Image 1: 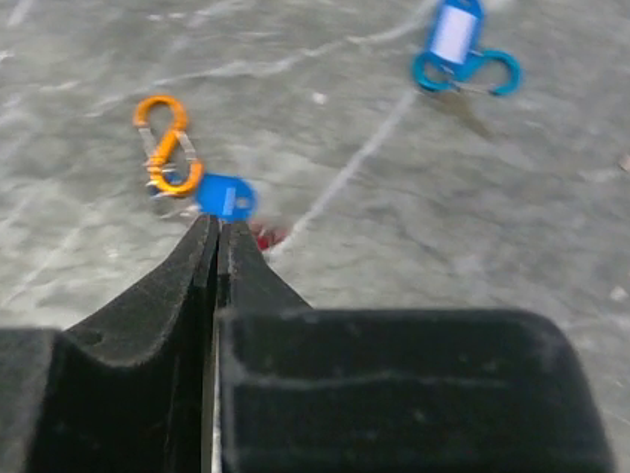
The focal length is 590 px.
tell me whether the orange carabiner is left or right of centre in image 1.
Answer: Left.
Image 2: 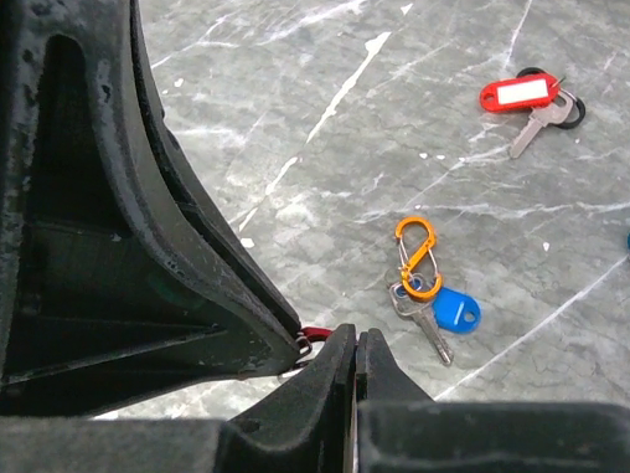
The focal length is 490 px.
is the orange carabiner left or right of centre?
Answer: Right.
